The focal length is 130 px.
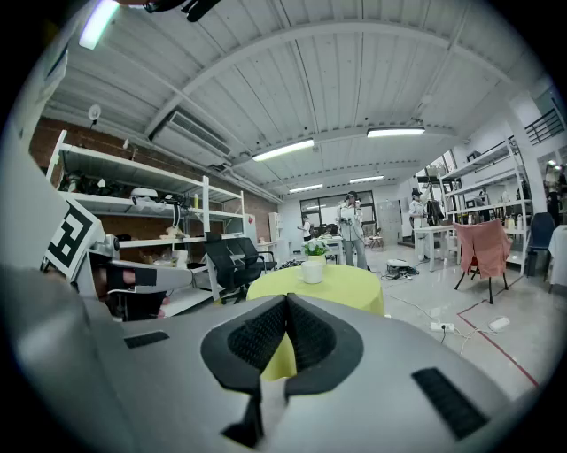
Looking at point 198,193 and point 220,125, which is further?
point 198,193

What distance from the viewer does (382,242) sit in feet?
16.488

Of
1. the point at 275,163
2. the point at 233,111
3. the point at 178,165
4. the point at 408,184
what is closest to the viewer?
the point at 233,111

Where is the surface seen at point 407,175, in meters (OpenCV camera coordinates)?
(5.386, -2.341, 4.607)

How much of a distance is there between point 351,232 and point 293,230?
153.88 inches

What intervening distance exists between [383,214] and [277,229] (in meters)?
4.817

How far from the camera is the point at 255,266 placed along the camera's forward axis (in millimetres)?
2354

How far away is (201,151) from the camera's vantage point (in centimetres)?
221.2

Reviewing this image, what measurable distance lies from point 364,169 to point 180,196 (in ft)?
17.593

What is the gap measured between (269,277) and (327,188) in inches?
224.49

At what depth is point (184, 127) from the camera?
1.565 metres

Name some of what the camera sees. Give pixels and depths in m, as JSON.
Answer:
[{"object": "cup", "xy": [312, 270], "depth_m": 0.613}]

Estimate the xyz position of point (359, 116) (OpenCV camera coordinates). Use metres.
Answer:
(1.440, -2.224, 2.026)

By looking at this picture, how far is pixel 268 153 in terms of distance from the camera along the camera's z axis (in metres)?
2.580

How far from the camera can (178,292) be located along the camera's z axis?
1905mm

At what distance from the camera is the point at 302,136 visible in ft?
8.837

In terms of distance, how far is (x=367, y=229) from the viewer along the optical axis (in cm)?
545.5

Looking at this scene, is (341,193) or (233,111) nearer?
(233,111)
